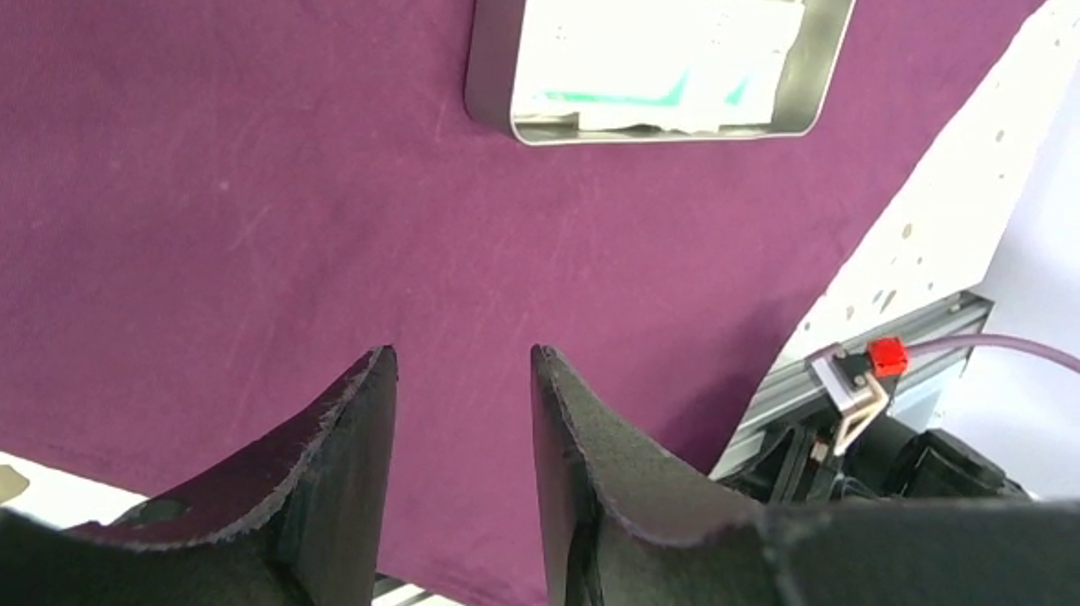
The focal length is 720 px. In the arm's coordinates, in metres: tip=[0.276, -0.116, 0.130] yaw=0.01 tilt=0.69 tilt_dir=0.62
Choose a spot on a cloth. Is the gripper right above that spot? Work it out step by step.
Cloth: pixel (204, 177)
Where the gripper would land: (274, 174)
Error right in the image ≈ -0.021 m
Error up in the image ≈ 0.003 m
Image right, in the arm's axes = (cos(yaw), sin(yaw)) = (cos(0.01), sin(0.01)) = (1.000, 0.010)
Image up, in the arm's axes = (-sin(yaw), cos(yaw)) = (-0.010, 1.000)
Move = error right × image right + error up × image up = -0.021 × (1.000, 0.010) + 0.003 × (-0.010, 1.000) = (-0.021, 0.003) m
New position = tip + move = (0.276, -0.116) + (-0.021, 0.003) = (0.255, -0.113) m
Length of the move = √((-0.021)² + 0.003²) = 0.021 m
Lined up (within 0.02 m)? 0.021 ≥ 0.02, so no
